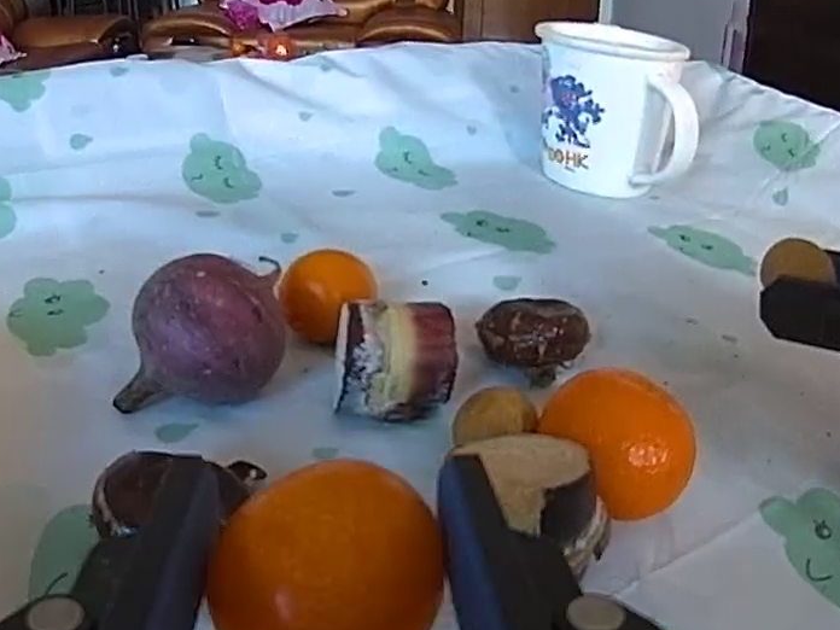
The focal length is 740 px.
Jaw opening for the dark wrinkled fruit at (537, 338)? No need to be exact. Probably around 3 cm.
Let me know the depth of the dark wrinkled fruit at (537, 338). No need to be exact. It's about 25 cm away.
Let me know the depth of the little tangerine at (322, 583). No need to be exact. About 10 cm.
